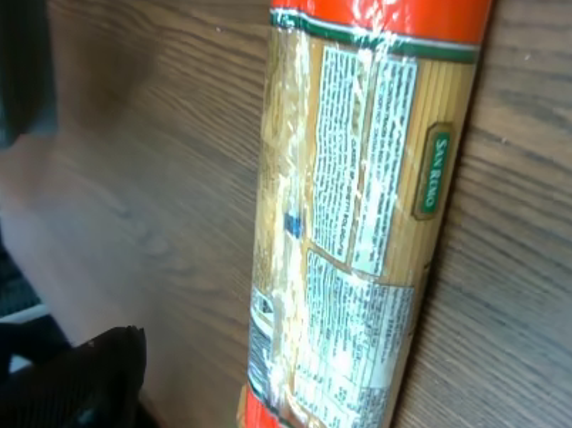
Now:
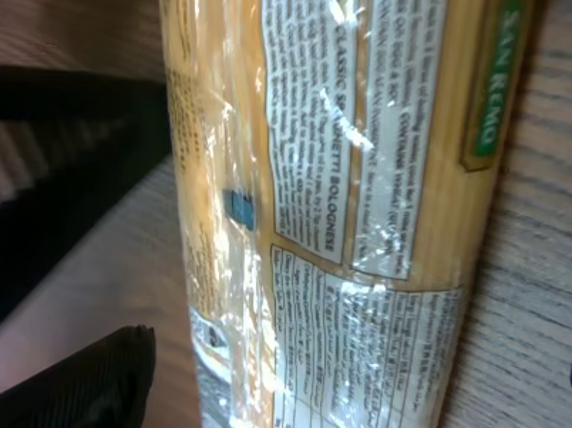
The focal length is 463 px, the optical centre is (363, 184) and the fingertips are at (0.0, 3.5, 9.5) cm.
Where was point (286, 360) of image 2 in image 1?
[309, 323]
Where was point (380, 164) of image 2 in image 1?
[369, 210]
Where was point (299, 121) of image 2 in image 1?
[330, 182]
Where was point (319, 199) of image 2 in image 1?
[336, 225]
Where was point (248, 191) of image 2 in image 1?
[298, 216]
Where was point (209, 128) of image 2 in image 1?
[282, 177]
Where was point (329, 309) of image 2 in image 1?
[336, 290]
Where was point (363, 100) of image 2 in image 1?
[363, 175]
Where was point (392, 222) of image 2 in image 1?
[373, 243]
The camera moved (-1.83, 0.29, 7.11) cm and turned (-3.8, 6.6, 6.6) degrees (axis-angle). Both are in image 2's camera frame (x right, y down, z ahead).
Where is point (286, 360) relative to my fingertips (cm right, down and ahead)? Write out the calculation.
Same point in image 1: (309, 323)
Lens distortion: small
Without the rotation = (309, 323) rotated by (3.8, -6.6, -6.6) degrees = (270, 301)
Parallax in y = 301 - 360 = -59 px
Pixels from centre = 301 - 184 = 117 px
Depth = (focal length * move down - pixels from centre * move ahead) / parallax = (463 * 0.29 - 117 * 7.11) / (-59) = (134.27 - 831.87) / (-59) = -697.6 / (-59) = 11.8 cm
Right of the camera = (x - centre x) * depth / focal length = (286 - 363) * 11.8 / 463 = -2.0 cm
Down from the camera = (y - centre y) * depth / focal length = (360 - 184) * 11.8 / 463 = 4.5 cm
Offset = (right, down, depth) - fingertips = (-2.0, 4.5, 11.8) - (0.0, 3.5, 9.5) = (-2.0, 1.0, 2.3) cm
Would closing now pinch that exact spot? no
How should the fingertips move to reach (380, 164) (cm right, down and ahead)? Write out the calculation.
Same point in image 1: (369, 210)
Lens distortion: small
Without the rotation = (369, 210) rotated by (3.8, -6.6, -6.6) degrees = (317, 182)
Parallax in x = 317 - 380 = -63 px
Pixels from centre = 317 - 363 = -46 px
Depth = (focal length * move right - pixels from centre * move ahead) / parallax = (463 * (-1.83) - (-46) * 7.11) / (-63) = (-847.29 - (-327.06)) / (-63) = -520.23 / (-63) = 8.3 cm
Right of the camera = (x - centre x) * depth / focal length = (380 - 363) * 8.3 / 463 = 0.3 cm
Down from the camera = (y - centre y) * depth / focal length = (164 - 184) * 8.3 / 463 = -0.4 cm
Offset = (right, down, depth) - fingertips = (0.3, -0.4, 8.3) - (0.0, 3.5, 9.5) = (0.3, -3.9, -1.2) cm
Would closing now pinch that exact spot? no
